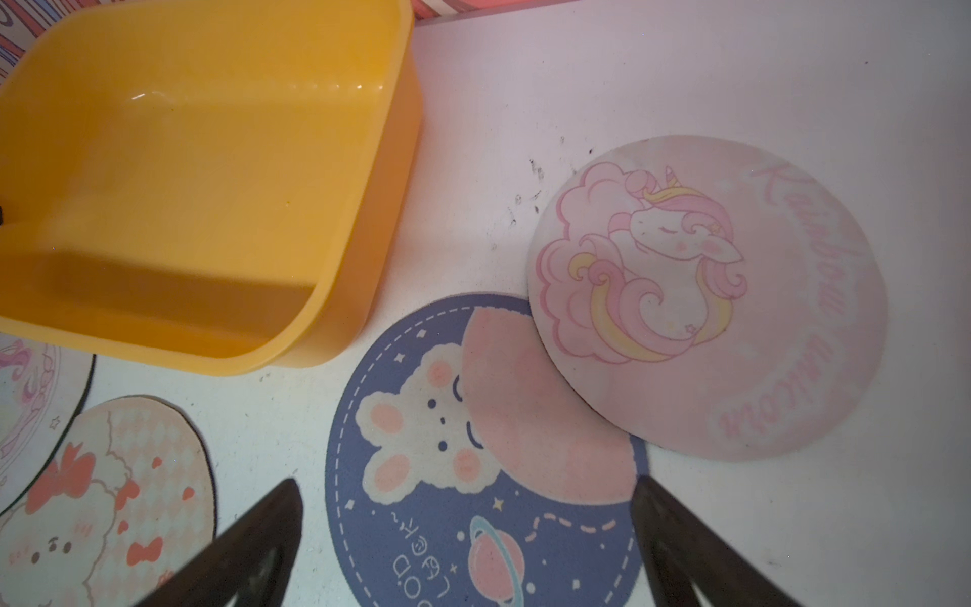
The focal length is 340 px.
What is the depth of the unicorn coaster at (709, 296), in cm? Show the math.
Real span ≈ 18.3 cm
Edge pixels: (663, 446), (751, 147)
Apparent span = sqrt((751 - 663)^2 + (446 - 147)^2) = 312 px
Depth = focal length * real span / apparent span = 340 * 18.3 / 312 = 19.9 cm
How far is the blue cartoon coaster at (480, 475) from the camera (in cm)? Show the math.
Real span ≈ 17.9 cm
Edge pixels: (328, 451), (645, 448)
Apparent span = sqrt((645 - 328)^2 + (451 - 448)^2) = 317 px
Depth = focal length * real span / apparent span = 340 * 17.9 / 317 = 19.2 cm
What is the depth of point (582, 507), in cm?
17.2
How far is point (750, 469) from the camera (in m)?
0.165
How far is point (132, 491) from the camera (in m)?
0.219
